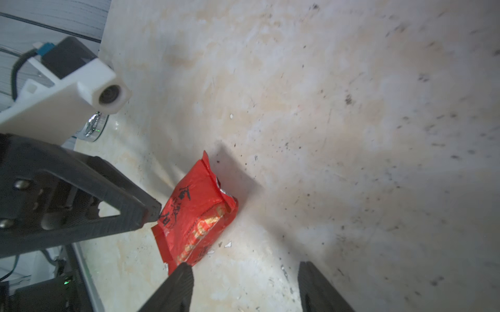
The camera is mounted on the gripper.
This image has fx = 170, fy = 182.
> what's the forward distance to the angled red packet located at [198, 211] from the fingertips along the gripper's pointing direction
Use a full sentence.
The fingertips would draw level with the angled red packet located at [198, 211] after a forward move of 1.6 inches.
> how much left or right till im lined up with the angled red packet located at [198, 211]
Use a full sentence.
Compared with the fingertips, the angled red packet located at [198, 211] sits off to the side by 1.4 inches left.
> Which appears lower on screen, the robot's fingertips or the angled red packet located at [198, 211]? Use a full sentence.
In the picture, the robot's fingertips appear lower than the angled red packet located at [198, 211].
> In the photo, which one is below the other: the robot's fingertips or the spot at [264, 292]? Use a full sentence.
In the photo, the spot at [264, 292] is below the robot's fingertips.
